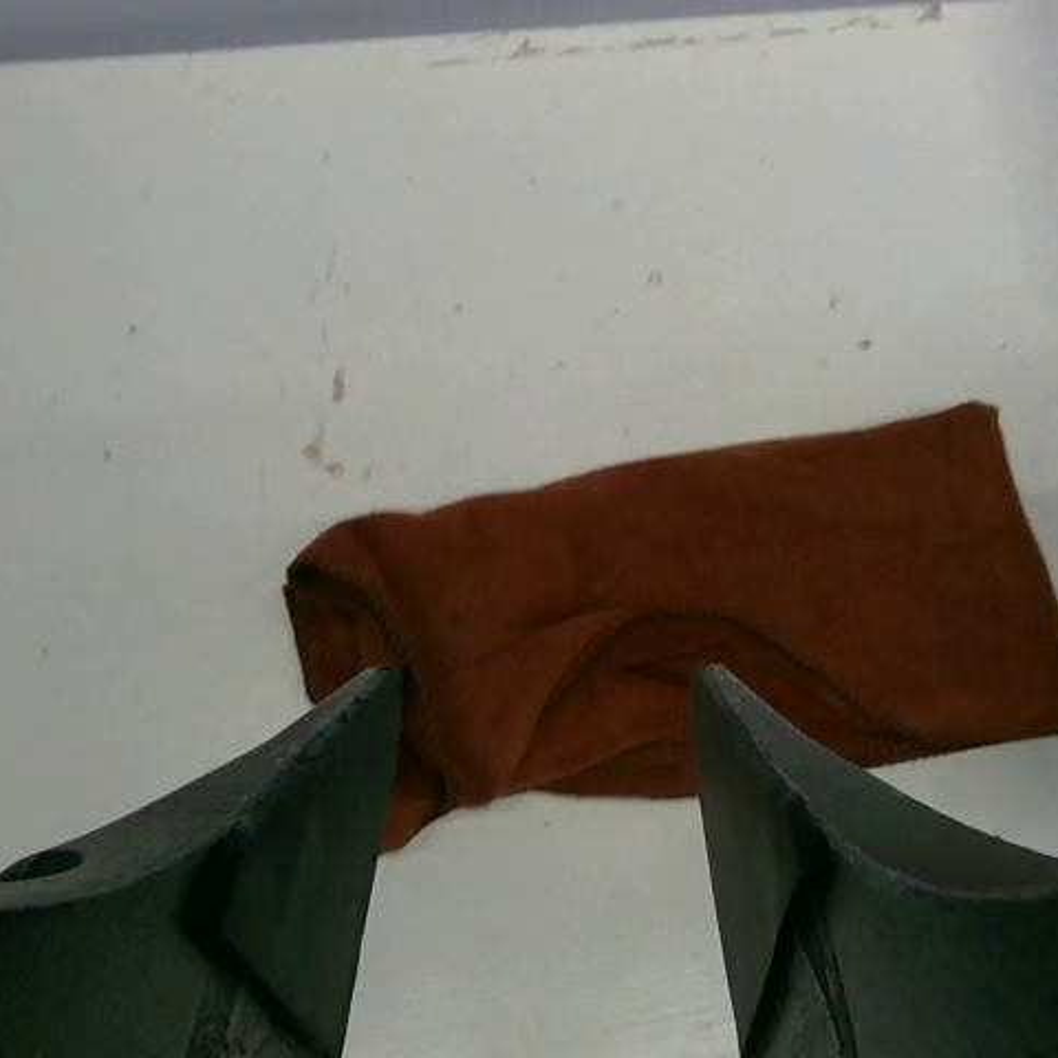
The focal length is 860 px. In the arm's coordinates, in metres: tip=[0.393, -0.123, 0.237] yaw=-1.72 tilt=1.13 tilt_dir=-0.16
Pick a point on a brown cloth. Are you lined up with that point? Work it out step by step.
Brown cloth: pixel (860, 574)
Where the gripper would land if it went straight down: (549, 742)
Error right in the picture ≈ 0.138 m
Error up in the picture ≈ 0.074 m
Picture right, in the arm's axes = (cos(yaw), sin(yaw)) = (cos(-1.72), sin(-1.72)) = (-0.149, -0.989)
Picture up, in the arm's axes = (-sin(yaw), cos(yaw)) = (0.989, -0.149)
Move = error right · picture right + error up · picture up = 0.138 · (-0.149, -0.989) + 0.074 · (0.989, -0.149) = (0.053, -0.148) m
Goal = tip + move = (0.393, -0.123) + (0.053, -0.148) = (0.446, -0.271) m
Length of the move = √(0.053² + (-0.148)²) = 0.157 m
Lined up (within 0.02 m)? 0.157 ≥ 0.02, so no
